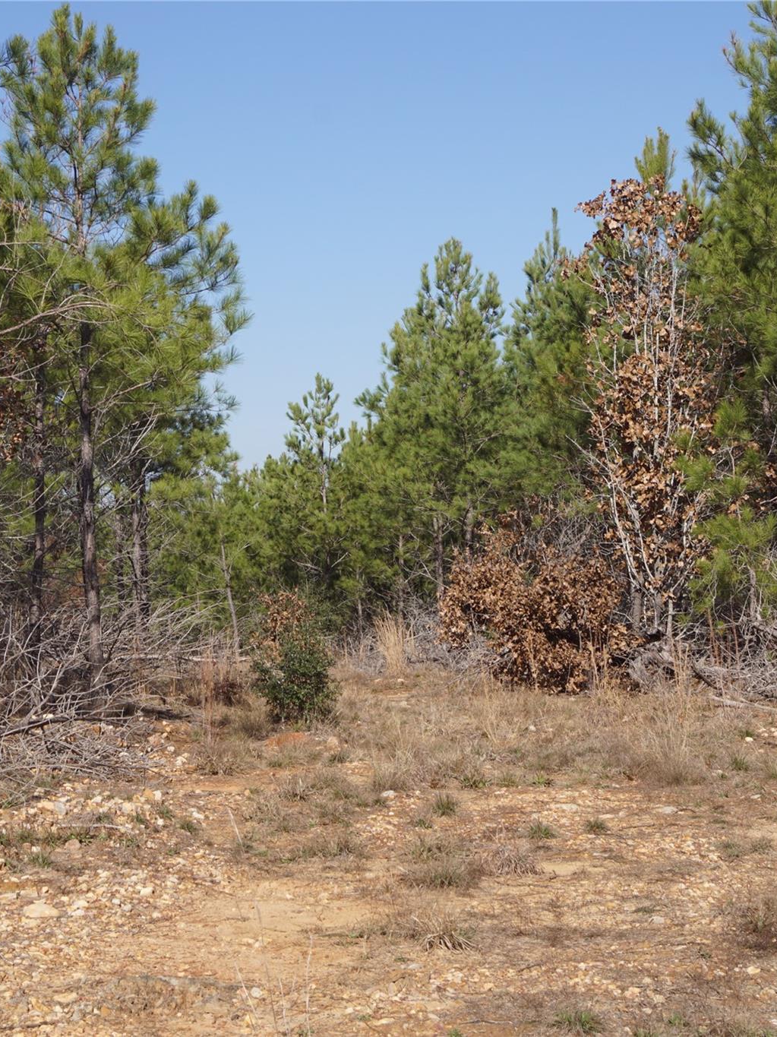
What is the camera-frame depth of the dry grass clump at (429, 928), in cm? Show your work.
Opposite edges: (371, 928), (475, 933)
True span across the line of sight ≈ 40.7 cm
Apparent span = sqrt((475 - 371)^2 + (933 - 928)^2) = 104 px
Focal length ≈ 1940 px
Depth = focal length * true span / apparent span = 1940 * 40.7 / 104 = 759.2 cm
